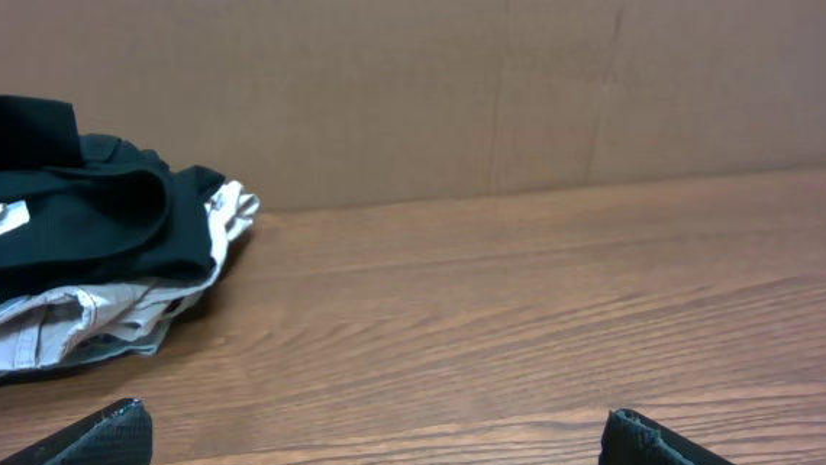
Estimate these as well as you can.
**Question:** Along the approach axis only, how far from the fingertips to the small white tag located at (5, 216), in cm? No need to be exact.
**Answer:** 20 centimetres from the fingertips.

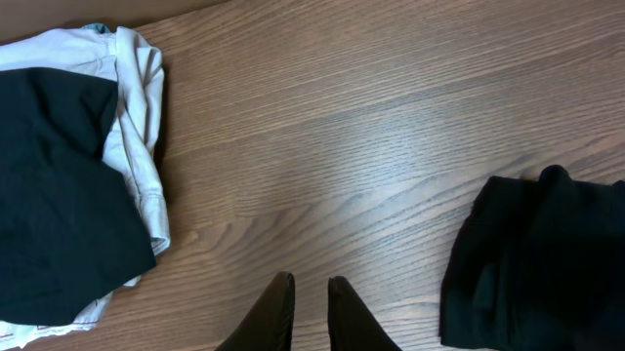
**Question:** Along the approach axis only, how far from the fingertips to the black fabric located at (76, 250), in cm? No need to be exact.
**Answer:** 11 centimetres from the fingertips.

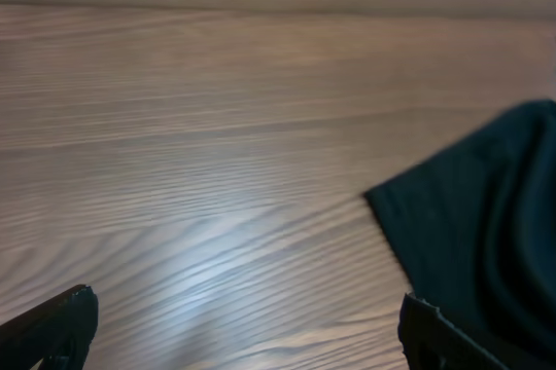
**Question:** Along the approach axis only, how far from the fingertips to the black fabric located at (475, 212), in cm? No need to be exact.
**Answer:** 28 centimetres from the fingertips.

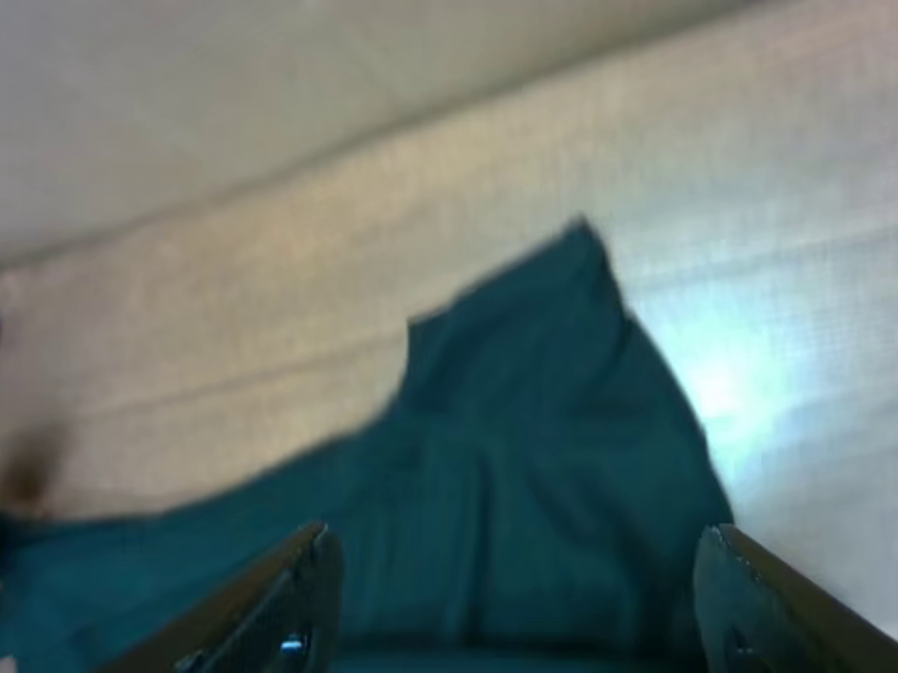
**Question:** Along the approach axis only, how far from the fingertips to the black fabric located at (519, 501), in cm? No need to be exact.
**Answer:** 23 centimetres from the fingertips.

